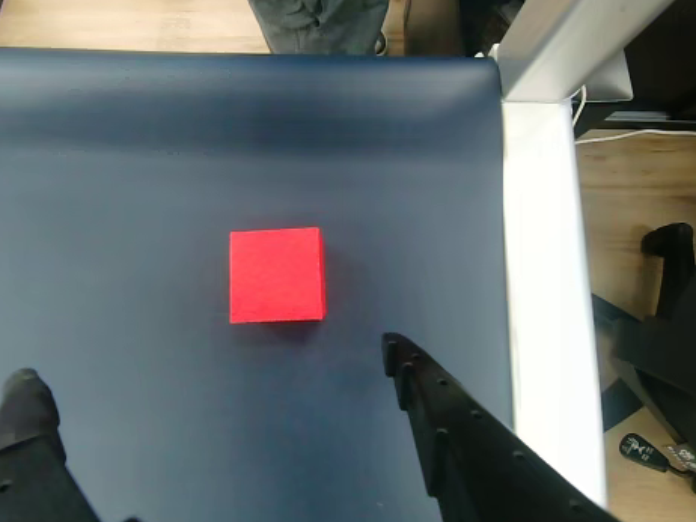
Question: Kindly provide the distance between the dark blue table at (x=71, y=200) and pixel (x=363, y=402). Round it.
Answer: 18 cm

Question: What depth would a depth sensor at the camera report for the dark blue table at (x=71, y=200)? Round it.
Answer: 18 cm

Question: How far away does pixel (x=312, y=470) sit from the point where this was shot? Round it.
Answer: 18 cm

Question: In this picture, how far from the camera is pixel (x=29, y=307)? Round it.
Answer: 17 cm

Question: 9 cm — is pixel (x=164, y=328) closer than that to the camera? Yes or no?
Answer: no

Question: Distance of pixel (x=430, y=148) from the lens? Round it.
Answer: 18 cm

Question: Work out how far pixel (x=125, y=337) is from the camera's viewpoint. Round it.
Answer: 17 cm

